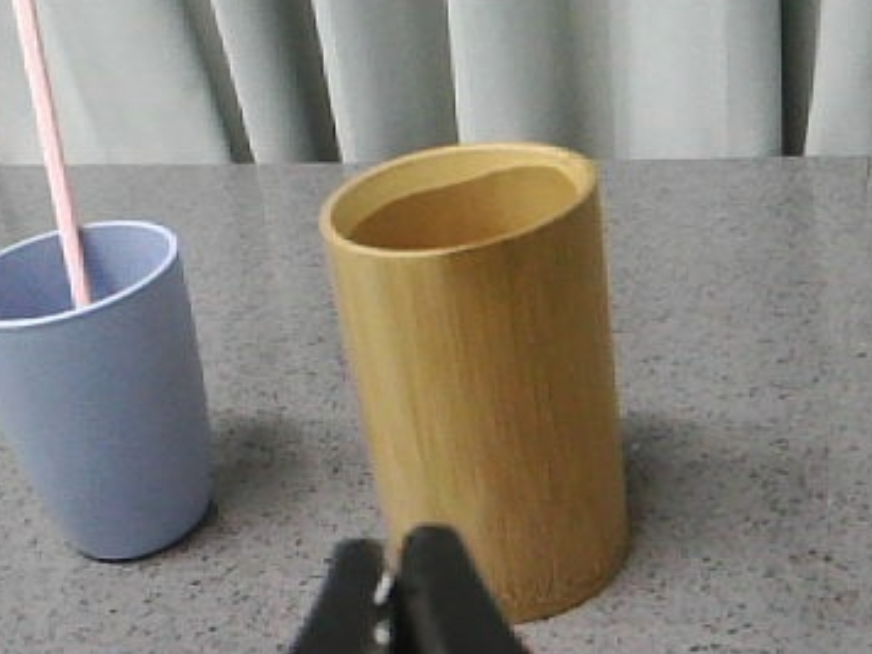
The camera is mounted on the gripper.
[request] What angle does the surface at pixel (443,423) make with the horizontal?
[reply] 89 degrees
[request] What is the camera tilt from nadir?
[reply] 62 degrees
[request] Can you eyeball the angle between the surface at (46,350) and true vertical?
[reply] 5 degrees
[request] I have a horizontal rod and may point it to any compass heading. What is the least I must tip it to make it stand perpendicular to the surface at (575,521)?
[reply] 2 degrees
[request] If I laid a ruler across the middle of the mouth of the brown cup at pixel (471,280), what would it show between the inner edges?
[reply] 7.6 cm
